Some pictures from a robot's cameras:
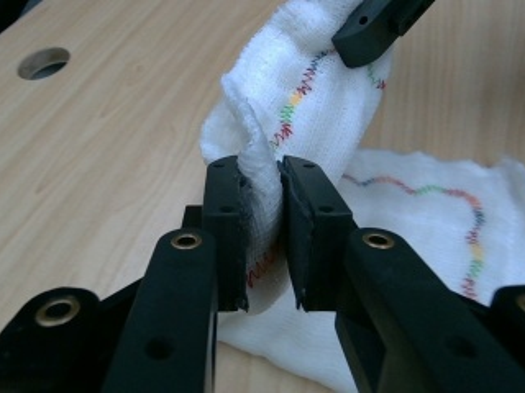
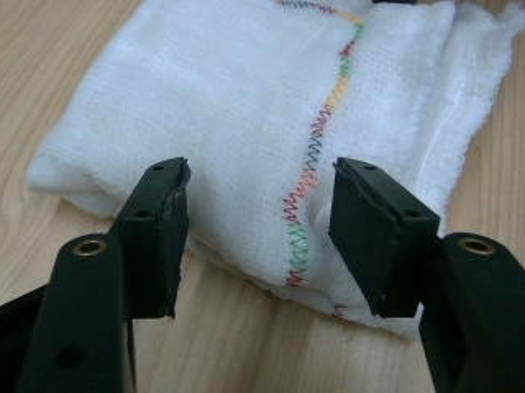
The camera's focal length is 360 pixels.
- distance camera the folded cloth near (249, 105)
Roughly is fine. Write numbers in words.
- Eleven centimetres.
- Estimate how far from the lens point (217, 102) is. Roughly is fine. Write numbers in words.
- Eleven centimetres.
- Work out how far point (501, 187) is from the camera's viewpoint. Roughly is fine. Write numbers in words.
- Fourteen centimetres.
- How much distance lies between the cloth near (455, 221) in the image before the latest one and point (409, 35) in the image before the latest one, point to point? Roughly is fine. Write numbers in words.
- Eighteen centimetres.
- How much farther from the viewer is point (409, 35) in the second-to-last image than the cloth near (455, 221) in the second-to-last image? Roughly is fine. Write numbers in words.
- Eleven centimetres.
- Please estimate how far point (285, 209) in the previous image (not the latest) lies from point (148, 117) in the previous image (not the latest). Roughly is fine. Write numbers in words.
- Twenty centimetres.
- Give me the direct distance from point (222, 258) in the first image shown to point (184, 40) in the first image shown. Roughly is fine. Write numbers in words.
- Thirty centimetres.
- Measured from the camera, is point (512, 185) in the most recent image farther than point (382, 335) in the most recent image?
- Yep.
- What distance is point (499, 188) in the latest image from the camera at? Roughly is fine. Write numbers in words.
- Fourteen centimetres.
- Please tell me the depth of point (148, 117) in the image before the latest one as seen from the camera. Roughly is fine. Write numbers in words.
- Twenty-seven centimetres.
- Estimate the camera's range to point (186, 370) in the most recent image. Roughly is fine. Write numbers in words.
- Eleven centimetres.
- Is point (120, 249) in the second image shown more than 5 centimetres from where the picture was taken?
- Yep.
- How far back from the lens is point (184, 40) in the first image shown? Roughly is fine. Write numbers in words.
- Thirty-two centimetres.
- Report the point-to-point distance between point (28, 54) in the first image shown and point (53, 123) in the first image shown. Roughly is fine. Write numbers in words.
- Twelve centimetres.
